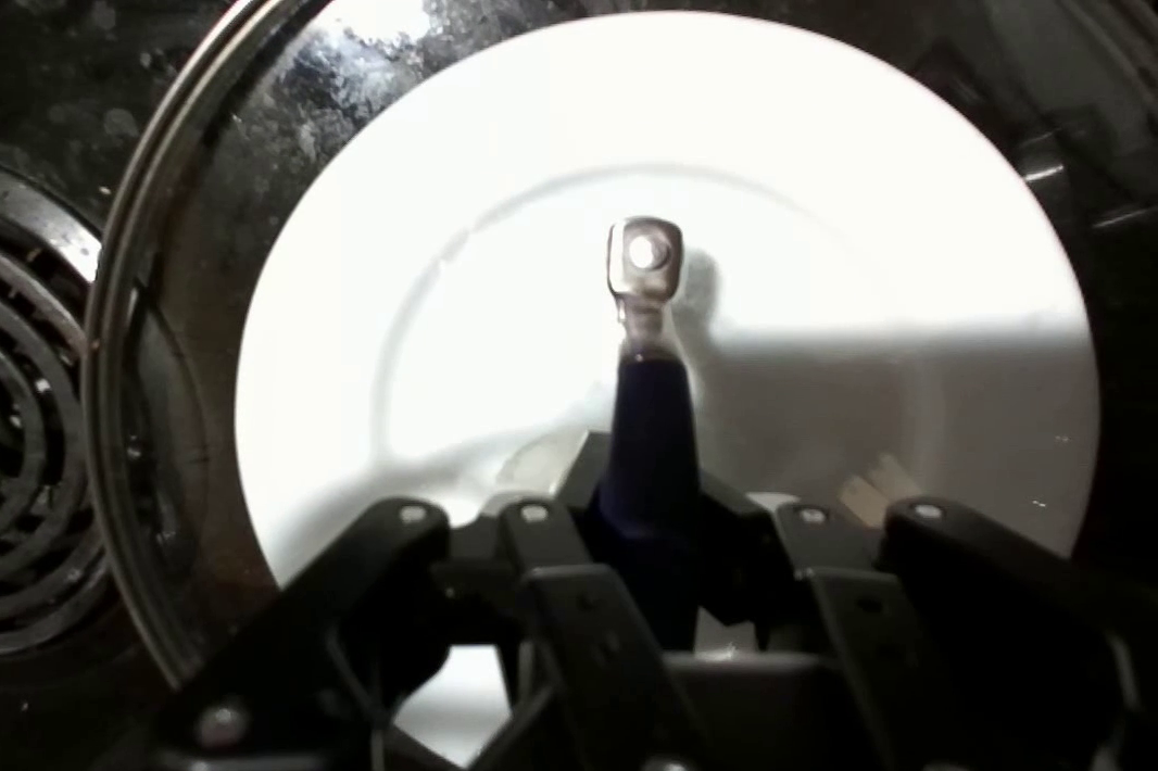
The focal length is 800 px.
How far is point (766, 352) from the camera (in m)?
0.21
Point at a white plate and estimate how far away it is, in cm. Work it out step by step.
Pixel: (884, 335)
Endpoints: (251, 306), (1071, 273)
Size in the image = sqrt((1071 - 251)^2 + (306 - 273)^2) = 821 px
Actual size: about 20.8 cm
Distance from the camera = focal length * actual size / size in the image = 800 * 20.8 / 821 = 20.3 cm
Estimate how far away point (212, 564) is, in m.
0.26
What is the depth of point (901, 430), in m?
0.21
